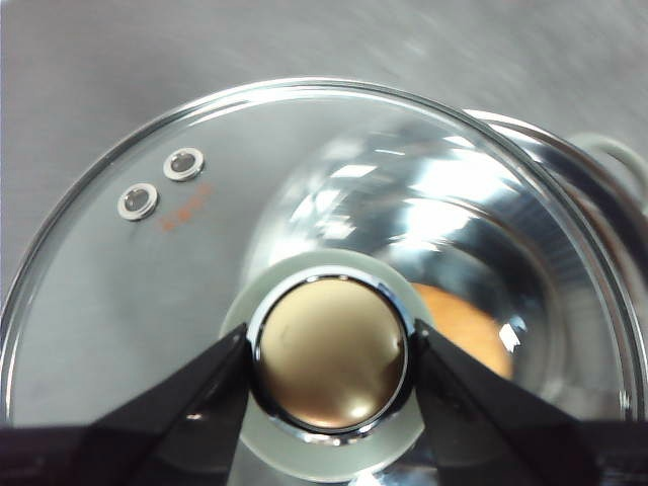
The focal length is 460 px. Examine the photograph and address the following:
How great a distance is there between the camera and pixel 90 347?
16.6 cm

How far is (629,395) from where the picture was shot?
15.7 centimetres

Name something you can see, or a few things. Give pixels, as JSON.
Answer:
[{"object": "potato", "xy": [466, 328]}]

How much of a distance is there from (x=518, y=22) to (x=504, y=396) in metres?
0.50

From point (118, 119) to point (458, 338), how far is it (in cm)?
37.7

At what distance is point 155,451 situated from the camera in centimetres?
7.1

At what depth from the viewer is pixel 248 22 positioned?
1.543 ft

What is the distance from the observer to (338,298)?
0.371 feet

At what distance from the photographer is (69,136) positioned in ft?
1.39

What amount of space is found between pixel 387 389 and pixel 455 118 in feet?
0.37

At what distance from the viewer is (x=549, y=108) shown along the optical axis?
44.6 cm

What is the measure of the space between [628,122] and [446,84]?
17.8 centimetres

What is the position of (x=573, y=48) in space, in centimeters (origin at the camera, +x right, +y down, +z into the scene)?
(24.7, -20.0, 47.1)

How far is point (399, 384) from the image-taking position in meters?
0.11

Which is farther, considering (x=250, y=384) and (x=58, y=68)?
(x=58, y=68)

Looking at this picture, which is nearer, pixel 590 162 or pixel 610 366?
pixel 610 366

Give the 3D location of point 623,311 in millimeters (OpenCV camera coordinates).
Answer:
(101, 24, 161)

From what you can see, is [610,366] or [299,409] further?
[610,366]
